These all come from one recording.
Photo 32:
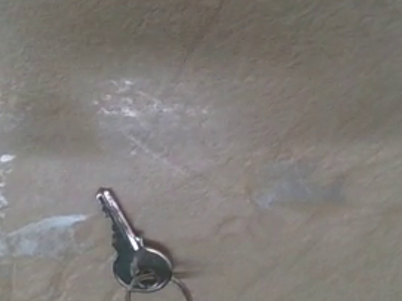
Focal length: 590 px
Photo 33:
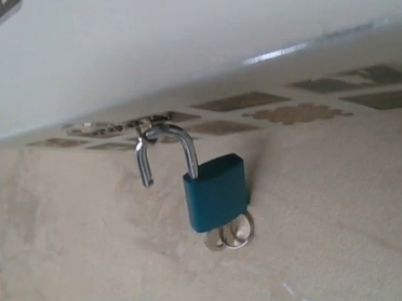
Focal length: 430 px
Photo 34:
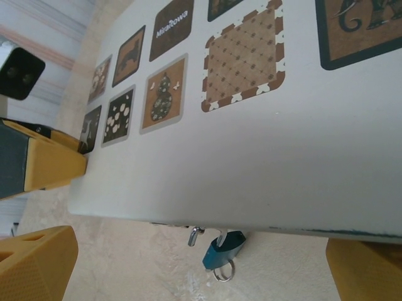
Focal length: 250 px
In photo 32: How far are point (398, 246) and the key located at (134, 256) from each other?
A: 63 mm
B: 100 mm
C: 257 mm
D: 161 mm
A

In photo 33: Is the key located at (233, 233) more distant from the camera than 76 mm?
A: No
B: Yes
B

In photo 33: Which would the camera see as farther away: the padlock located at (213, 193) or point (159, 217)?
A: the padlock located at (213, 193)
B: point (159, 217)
B

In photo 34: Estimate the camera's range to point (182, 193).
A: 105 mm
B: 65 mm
A

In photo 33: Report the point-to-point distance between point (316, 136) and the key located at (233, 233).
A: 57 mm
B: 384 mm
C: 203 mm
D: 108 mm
A

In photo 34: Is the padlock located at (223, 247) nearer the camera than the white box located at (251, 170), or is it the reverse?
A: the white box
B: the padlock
A

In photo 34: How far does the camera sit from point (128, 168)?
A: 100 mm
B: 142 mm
B

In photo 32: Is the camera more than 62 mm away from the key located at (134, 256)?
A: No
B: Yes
B

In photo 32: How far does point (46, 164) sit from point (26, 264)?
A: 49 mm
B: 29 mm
B

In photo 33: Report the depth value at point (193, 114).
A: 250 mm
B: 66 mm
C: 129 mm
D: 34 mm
C

